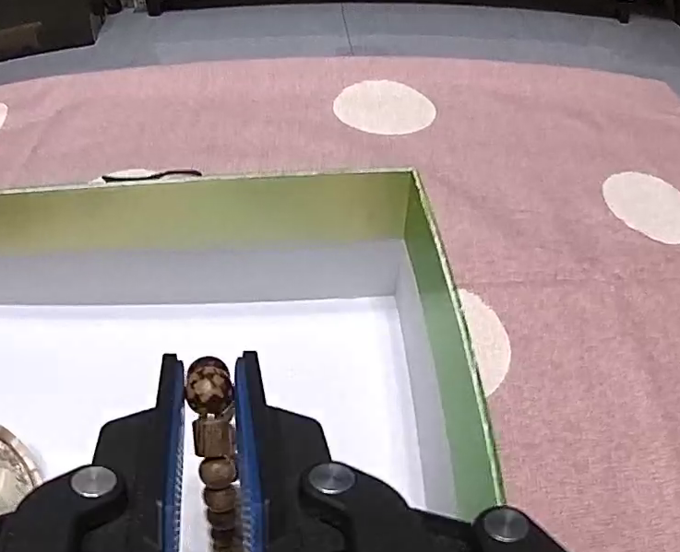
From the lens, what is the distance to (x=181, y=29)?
154.4cm

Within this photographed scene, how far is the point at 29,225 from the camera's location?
0.214 m

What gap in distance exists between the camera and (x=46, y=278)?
23.8 centimetres

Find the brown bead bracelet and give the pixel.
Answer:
(217, 458)

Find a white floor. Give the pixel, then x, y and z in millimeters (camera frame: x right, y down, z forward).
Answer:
(344, 30), at (35, -696, 1527)

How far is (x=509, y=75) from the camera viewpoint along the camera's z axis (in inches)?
16.64

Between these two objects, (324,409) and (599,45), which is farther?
(599,45)

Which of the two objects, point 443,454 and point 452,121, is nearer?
point 443,454

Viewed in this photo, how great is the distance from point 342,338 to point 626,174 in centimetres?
23.6

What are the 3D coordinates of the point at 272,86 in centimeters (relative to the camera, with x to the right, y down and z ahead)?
(-4.8, -14.2, 40.8)

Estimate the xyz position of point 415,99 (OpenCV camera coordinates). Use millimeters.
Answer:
(59, -127, 402)

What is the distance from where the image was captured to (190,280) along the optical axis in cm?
24.7

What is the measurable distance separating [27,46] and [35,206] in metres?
1.635

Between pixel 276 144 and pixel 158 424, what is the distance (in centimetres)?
28.9

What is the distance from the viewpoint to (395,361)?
0.796 feet

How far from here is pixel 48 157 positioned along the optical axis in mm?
346

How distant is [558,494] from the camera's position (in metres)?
0.203

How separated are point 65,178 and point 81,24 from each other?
4.694ft

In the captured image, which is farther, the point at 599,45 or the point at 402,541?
the point at 599,45
